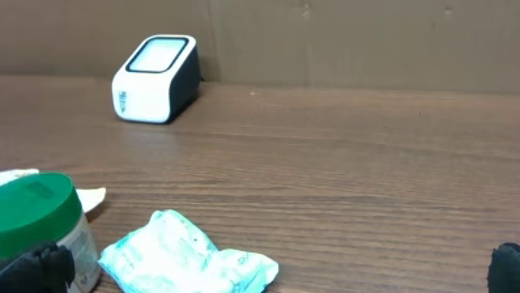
Going by the photo, to move the teal packet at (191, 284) to where the green-lidded jar is, would you go right or left?
=> Left.
Down or up in the image: which way moves the gripper away from the teal packet?
=> Up.
On screen, is the teal packet positioned down or up compared with the green-lidded jar?
=> Down.
